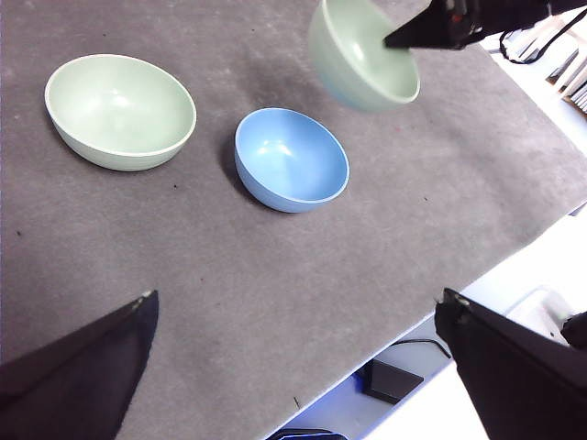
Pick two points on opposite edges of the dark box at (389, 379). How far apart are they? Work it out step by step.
Real size: about 11.0 cm
Edges: (382, 400), (395, 366)
Apparent size = sqrt((395 - 382)^2 + (400 - 366)^2) = 36 px
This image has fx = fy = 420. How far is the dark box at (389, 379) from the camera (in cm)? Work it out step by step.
Distance = focal length * real size / apparent size = 420 * 11.0 / 36 = 128.3 cm
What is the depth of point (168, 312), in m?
0.377
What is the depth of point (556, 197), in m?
0.755
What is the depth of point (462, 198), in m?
0.643
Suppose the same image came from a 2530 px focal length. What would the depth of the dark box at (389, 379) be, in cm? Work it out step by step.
Distance = focal length * real size / apparent size = 2530 * 11.0 / 36 = 773.1 cm
